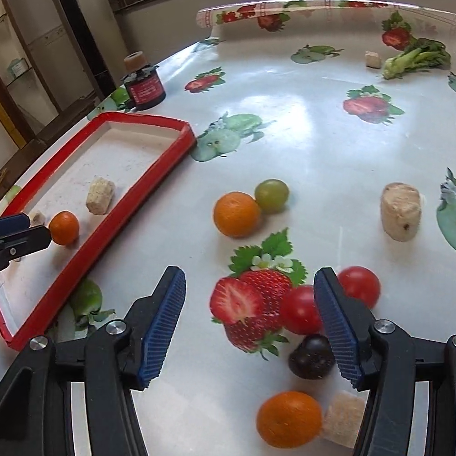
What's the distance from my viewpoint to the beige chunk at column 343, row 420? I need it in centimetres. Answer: I'd estimate 10.5cm.
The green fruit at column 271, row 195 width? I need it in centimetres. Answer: 2.7cm wide.
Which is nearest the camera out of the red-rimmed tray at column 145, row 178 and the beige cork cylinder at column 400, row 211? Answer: The beige cork cylinder is nearer the lens.
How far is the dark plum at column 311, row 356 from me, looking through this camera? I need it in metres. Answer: Its depth is about 0.134m.
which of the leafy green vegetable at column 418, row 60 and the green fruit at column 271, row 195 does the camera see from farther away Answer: The leafy green vegetable sits farther back.
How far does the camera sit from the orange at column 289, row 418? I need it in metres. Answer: It's roughly 0.107m from the lens.
